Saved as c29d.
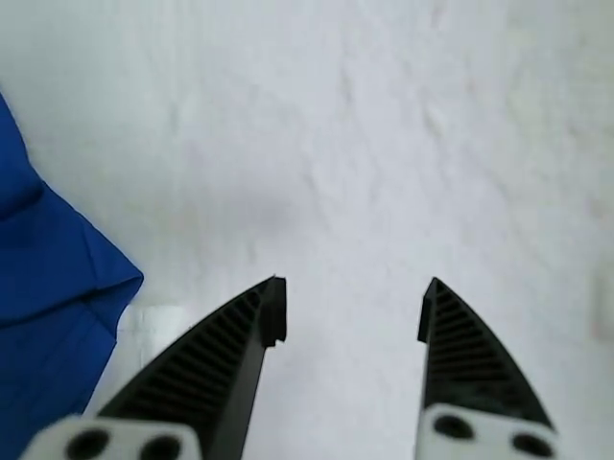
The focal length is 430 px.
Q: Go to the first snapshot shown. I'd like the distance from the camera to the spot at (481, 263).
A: 18.4 cm
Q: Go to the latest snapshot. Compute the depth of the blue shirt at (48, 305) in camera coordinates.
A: 17.8 cm
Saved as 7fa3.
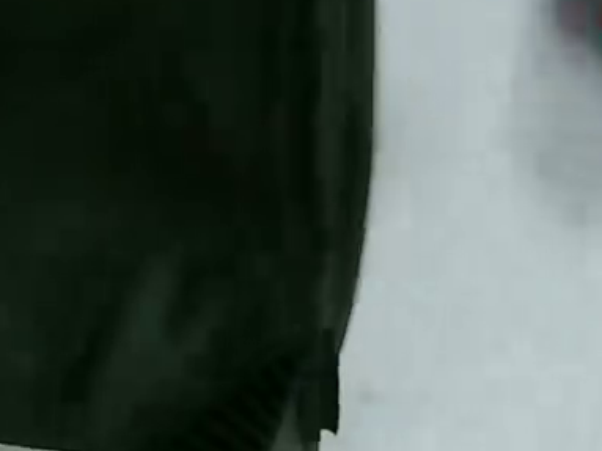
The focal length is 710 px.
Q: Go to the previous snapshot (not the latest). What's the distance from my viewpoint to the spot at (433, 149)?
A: 18.3 cm
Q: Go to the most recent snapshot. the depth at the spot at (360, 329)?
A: 19.9 cm
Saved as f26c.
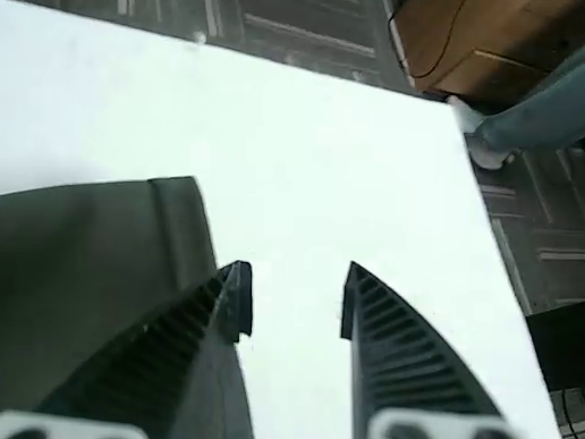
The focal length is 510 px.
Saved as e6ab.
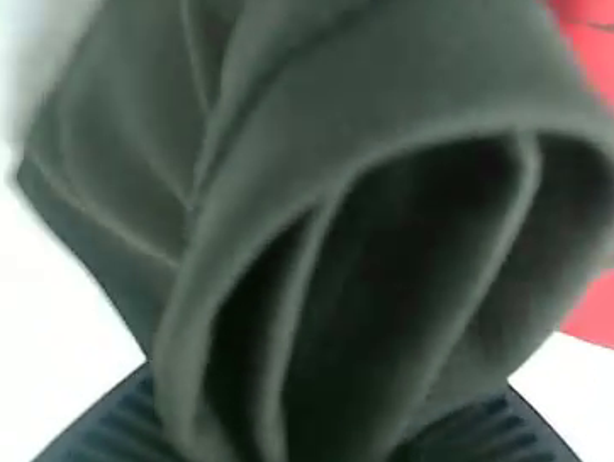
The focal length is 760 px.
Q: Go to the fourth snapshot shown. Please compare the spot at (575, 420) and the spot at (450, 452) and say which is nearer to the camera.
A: the spot at (450, 452)
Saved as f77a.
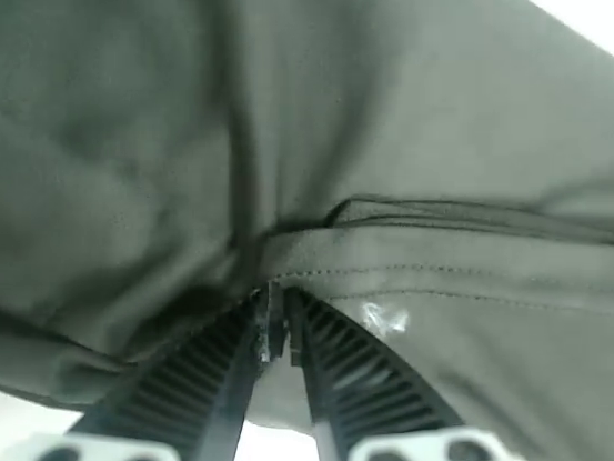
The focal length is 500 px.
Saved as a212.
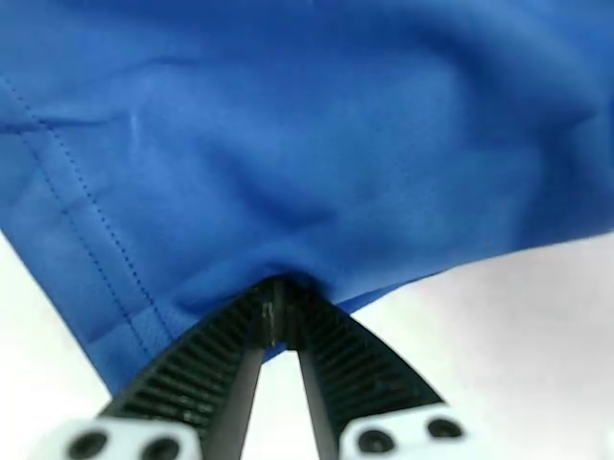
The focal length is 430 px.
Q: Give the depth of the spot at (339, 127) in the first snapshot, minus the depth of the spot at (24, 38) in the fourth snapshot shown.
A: -4.7 cm
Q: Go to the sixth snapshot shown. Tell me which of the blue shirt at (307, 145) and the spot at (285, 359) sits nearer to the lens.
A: the blue shirt at (307, 145)
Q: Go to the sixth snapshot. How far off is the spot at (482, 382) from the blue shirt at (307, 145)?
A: 9.3 cm
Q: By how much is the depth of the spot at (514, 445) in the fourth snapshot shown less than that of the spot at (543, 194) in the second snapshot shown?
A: 9.8 cm
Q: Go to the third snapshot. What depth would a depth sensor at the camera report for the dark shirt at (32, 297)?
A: 16.8 cm
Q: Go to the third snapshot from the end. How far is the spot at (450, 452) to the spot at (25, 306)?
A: 19.4 cm
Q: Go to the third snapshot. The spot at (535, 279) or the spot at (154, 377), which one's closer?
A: the spot at (154, 377)
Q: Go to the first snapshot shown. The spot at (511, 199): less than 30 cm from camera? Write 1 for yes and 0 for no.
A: 1
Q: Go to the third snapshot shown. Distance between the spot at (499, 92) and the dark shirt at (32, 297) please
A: 184.7 cm
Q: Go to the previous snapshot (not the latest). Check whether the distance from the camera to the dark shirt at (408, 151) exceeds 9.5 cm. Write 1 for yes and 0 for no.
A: 1
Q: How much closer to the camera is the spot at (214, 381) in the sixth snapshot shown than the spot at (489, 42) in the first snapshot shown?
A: 8.9 cm
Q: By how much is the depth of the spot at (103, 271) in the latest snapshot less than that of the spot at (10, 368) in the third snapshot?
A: 2.9 cm
